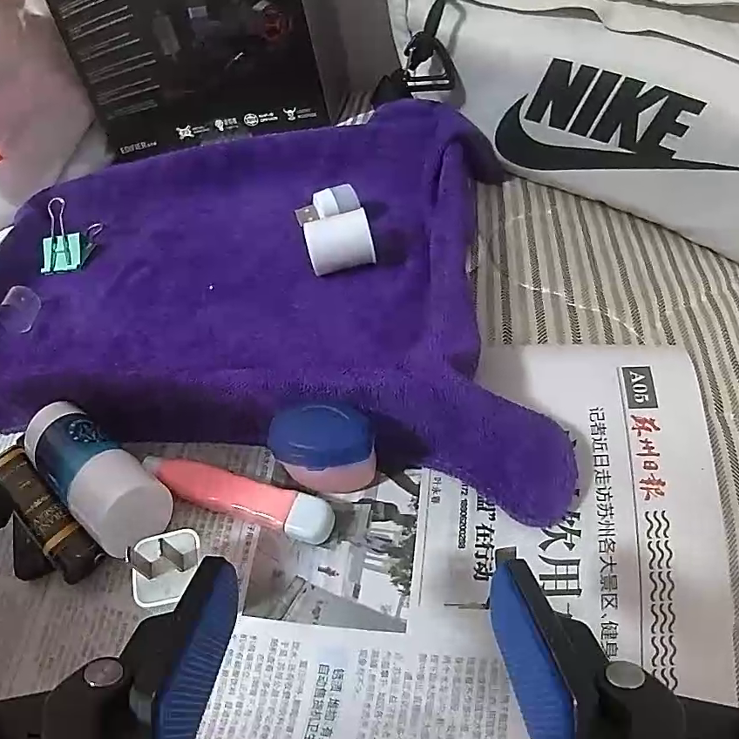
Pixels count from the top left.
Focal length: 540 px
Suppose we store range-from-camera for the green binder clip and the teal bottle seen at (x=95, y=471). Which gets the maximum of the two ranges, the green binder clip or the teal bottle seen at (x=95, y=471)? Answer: The green binder clip.
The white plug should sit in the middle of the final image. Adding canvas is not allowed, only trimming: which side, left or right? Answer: Right.
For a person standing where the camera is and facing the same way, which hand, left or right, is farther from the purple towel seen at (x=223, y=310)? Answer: Right.
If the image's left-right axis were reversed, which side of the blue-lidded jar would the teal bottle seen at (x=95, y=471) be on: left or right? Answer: Right.
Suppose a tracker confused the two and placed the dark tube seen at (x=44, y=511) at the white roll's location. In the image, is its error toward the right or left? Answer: Right.
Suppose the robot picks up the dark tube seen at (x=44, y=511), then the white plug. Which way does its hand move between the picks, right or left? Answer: Right.
